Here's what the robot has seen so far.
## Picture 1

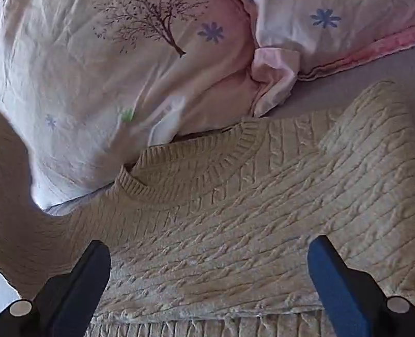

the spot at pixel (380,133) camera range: 196 mm
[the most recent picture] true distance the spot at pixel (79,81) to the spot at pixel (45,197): 272 mm
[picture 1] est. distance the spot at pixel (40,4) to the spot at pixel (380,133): 382 mm
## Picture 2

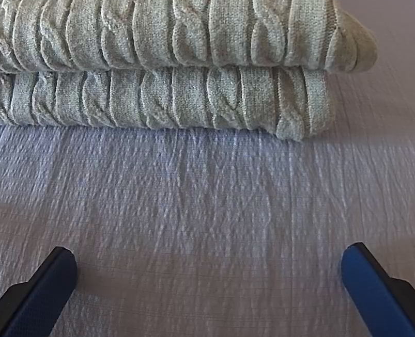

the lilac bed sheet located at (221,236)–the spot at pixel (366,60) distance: 91 mm
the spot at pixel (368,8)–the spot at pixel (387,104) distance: 121 mm
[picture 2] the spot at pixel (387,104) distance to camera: 155 mm
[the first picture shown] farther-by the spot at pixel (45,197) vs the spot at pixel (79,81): 173 mm
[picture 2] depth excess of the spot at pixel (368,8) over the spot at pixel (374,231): 101 mm
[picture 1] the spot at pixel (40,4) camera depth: 308 mm
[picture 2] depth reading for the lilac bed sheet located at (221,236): 118 mm
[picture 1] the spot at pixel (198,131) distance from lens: 369 mm
